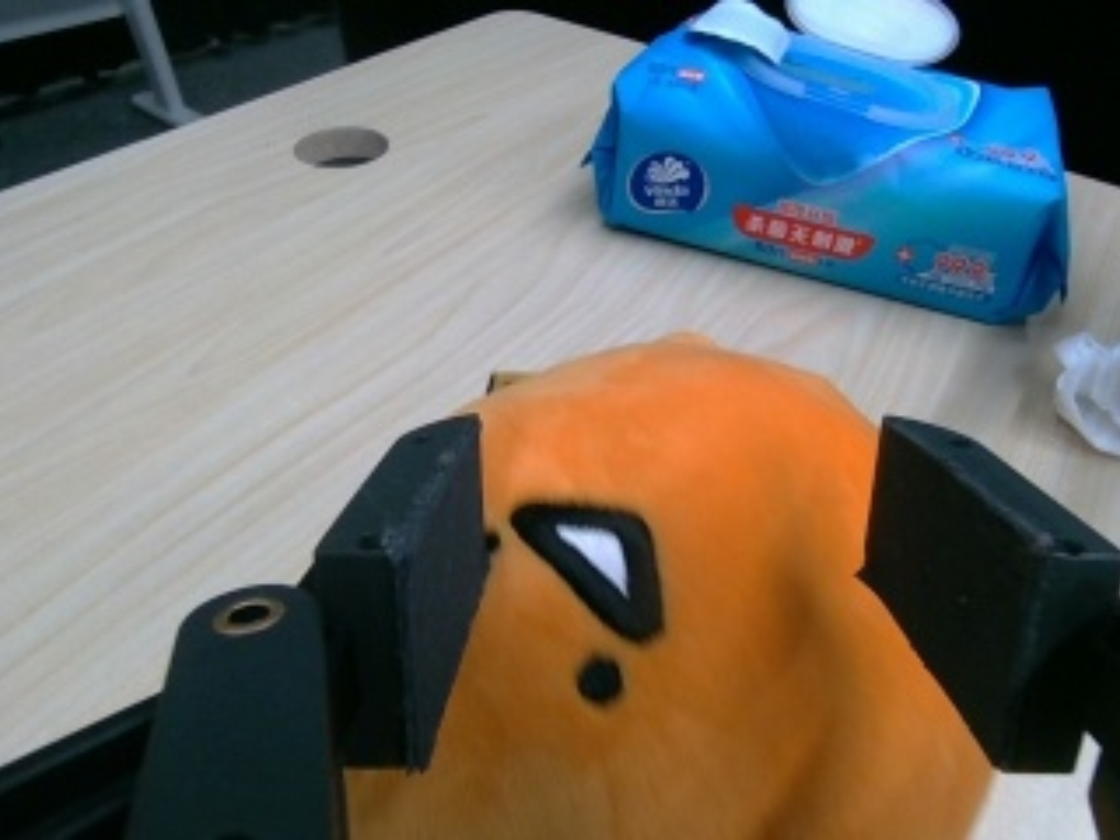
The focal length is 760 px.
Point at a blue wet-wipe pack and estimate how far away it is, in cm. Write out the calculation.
Position in the image: (827, 162)
Opposite edges: (611, 106), (1067, 218)
Size in the image = sqrt((1067 - 611)**2 + (218 - 106)**2) = 470 px
Actual size ~ 18.9 cm
Depth = focal length * actual size / size in the image = 760 * 18.9 / 470 = 30.6 cm
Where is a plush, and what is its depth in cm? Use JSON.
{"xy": [621, 621], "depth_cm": 9.5}
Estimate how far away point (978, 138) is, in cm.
31.0
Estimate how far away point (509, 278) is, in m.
0.33
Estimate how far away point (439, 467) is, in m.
0.08
